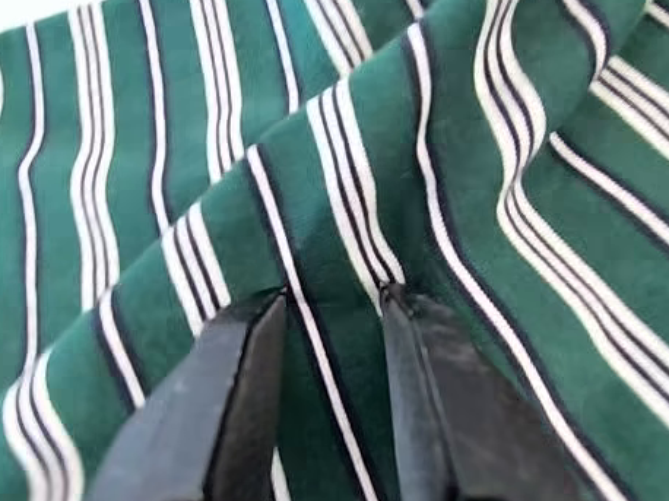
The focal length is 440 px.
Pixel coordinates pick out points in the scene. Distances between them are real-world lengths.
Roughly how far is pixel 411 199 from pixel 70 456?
88 millimetres

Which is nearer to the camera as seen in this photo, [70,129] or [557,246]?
[557,246]

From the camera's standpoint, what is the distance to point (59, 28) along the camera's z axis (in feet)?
0.482

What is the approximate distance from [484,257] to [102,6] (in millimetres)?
144

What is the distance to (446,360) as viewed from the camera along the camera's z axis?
6.9 cm

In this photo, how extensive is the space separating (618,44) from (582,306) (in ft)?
0.211

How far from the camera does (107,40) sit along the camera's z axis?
0.144 meters

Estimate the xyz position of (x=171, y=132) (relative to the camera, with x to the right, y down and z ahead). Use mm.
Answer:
(-46, -33, 126)

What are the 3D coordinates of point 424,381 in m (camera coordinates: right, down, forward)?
(0.014, 0.020, 0.067)

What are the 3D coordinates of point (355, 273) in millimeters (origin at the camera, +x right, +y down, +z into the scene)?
(5, 5, 99)

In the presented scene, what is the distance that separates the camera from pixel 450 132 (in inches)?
3.95

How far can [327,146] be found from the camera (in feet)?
0.322

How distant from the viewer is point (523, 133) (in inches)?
3.93

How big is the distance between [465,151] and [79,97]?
11.9cm

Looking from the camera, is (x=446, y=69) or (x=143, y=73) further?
(x=143, y=73)

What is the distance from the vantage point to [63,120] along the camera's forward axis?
0.460ft

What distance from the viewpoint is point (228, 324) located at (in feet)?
0.264

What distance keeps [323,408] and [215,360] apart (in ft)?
0.119

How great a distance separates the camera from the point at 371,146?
0.097 metres

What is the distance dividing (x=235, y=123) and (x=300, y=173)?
0.035 m
